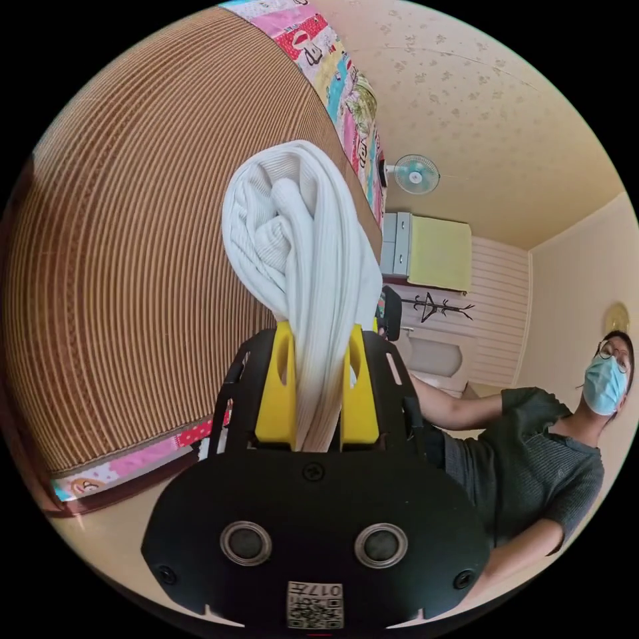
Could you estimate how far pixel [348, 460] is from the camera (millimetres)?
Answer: Somewhere near 50mm.
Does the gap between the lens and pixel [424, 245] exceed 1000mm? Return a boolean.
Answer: true
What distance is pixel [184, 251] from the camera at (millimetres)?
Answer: Depth: 181mm.
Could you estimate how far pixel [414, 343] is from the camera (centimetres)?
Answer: Estimated at 272.8cm.
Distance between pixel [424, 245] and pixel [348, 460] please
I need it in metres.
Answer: Around 2.795m, point to point.
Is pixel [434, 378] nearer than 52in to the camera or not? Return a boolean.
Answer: false
